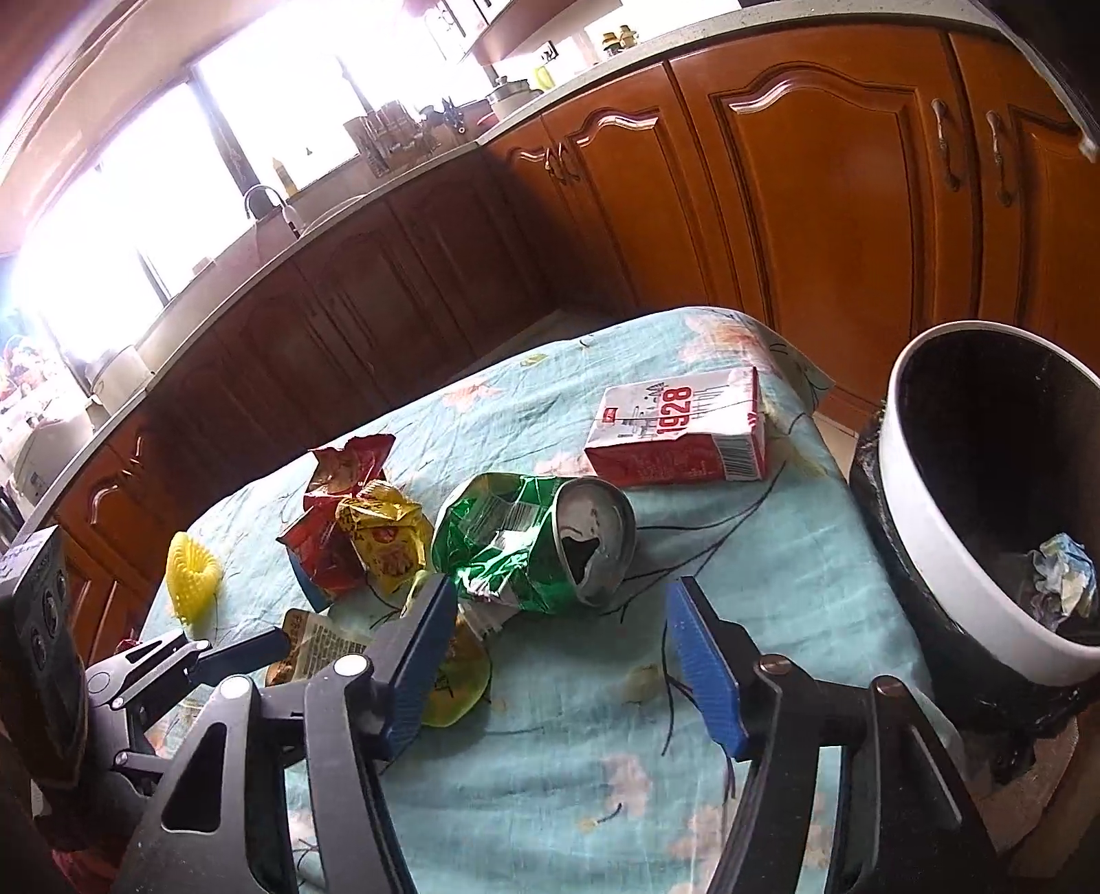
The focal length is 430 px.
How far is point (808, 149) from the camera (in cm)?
35.4
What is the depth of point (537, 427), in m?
0.27
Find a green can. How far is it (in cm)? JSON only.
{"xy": [530, 544], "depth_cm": 16.2}
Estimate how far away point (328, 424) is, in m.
1.28
